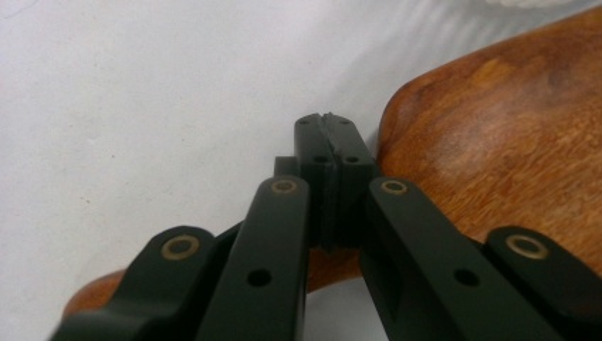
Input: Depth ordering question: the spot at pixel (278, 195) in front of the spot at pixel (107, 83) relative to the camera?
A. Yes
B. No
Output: A
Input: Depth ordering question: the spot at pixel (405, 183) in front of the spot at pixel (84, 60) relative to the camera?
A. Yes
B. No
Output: A
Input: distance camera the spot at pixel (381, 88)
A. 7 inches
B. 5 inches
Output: B
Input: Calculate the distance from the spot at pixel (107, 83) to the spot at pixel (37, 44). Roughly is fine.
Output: 1 inch
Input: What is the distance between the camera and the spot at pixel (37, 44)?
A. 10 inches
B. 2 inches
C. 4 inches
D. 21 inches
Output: C
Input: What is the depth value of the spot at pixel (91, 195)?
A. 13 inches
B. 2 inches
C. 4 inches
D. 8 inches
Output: C
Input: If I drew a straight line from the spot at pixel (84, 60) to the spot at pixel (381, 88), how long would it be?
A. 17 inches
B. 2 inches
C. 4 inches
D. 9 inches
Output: C
